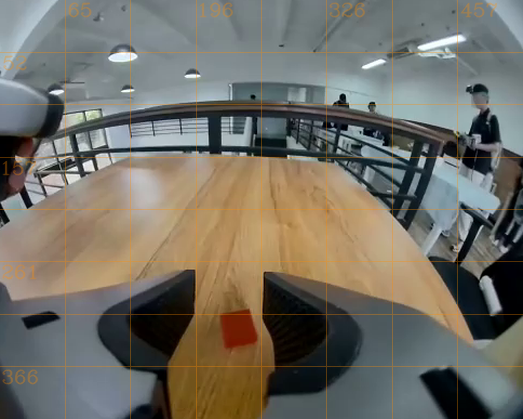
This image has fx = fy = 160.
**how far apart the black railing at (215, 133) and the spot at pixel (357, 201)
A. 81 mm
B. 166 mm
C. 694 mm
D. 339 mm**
C

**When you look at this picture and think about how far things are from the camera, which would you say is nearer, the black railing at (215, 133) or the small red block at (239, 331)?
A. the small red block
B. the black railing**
A

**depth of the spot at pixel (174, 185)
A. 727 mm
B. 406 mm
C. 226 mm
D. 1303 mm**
B

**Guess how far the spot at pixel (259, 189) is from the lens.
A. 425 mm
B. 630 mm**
A

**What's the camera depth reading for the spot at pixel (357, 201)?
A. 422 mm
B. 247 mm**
A

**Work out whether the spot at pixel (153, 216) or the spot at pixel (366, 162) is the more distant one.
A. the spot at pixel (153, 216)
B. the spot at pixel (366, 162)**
B

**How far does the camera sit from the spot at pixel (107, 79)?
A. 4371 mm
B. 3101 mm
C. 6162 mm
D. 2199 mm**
B

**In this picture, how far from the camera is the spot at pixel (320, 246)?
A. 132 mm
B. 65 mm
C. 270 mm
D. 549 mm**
C

